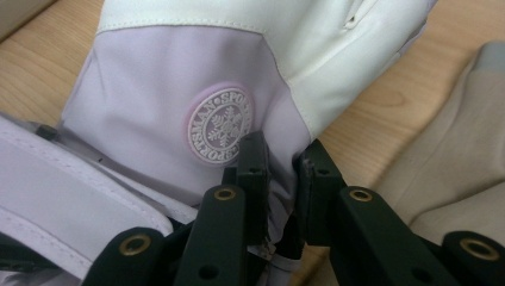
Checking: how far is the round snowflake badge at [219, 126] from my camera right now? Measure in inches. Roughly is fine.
Approx. 3 inches
